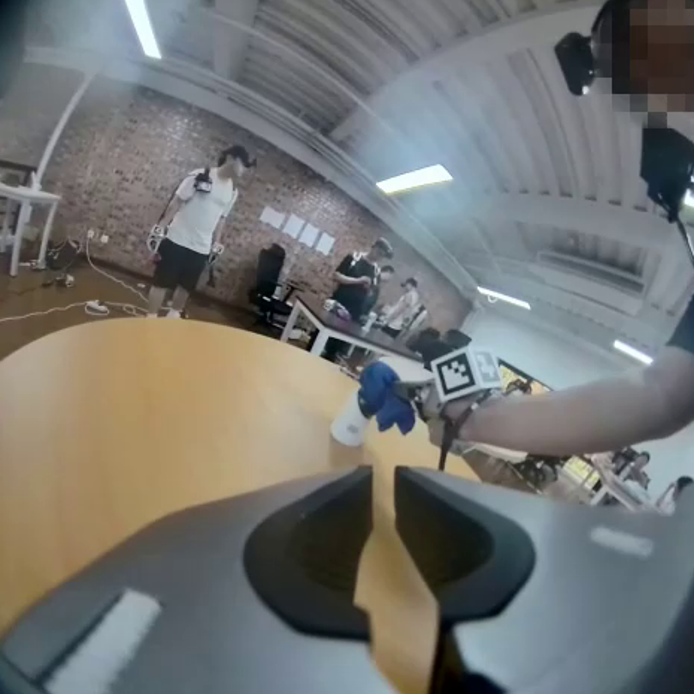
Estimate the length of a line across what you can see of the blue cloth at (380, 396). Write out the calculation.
Actual size ≈ 12.2 cm
Edge pixels: (367, 368), (394, 424)
Size in the image = sqrt((394 - 367)^2 + (424 - 368)^2) = 62 px
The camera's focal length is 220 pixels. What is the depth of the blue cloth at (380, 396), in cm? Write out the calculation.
Distance from the camera = focal length * actual size / size in the image = 220 * 12.2 / 62 = 43.3 cm
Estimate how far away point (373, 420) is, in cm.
57.2
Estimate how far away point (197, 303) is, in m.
2.348
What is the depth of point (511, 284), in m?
4.150
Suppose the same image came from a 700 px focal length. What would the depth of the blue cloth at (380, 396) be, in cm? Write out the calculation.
Distance from the camera = focal length * actual size / size in the image = 700 * 12.2 / 62 = 137.7 cm
